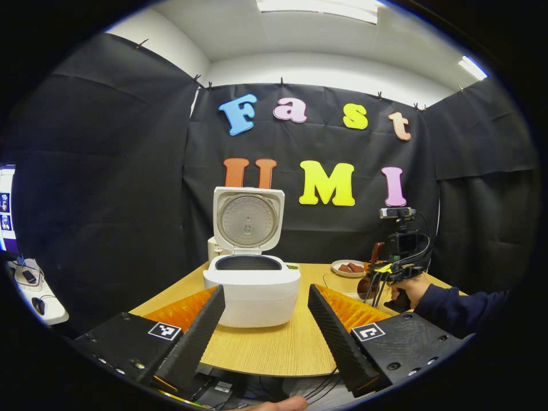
[request] Is the rice cooker at [252, 285] in front of the spot at pixel [355, 80], as seen from the camera?
[reply] Yes.
[request] I'd like the distance from the camera to the spot at pixel [286, 142]. Report lengths in cm. Reply in plain English.
[reply] The depth of the spot at pixel [286, 142] is 104.6 centimeters.
[request] Estimate the camera's range to the spot at pixel [354, 202]. Report lengths in cm. Reply in plain English.
[reply] The image puts the spot at pixel [354, 202] at a depth of 99.3 centimeters.
[request] Quick check: how far is the spot at pixel [201, 224] from the rice cooker at [252, 285], in cm? Reply in plain English.
[reply] The straight-line distance between the spot at pixel [201, 224] and the rice cooker at [252, 285] is 80.5 centimeters.
[request] For my depth test, please say which of the spot at pixel [208, 279] and the spot at pixel [199, 226] is the farther object. Reply in plain English.
[reply] Between the spot at pixel [208, 279] and the spot at pixel [199, 226], the greater distance from the camera belongs to the spot at pixel [199, 226].
[request] Depth estimate for the spot at pixel [201, 224], please. Report lengths in cm. Reply in plain English.
[reply] The spot at pixel [201, 224] appears at a camera distance of 102.4 centimeters.
[request] distance from camera to the spot at pixel [171, 165], in cm? Reply in plain English.
[reply] Along the camera's viewing axis, the spot at pixel [171, 165] is 90.4 centimeters out.
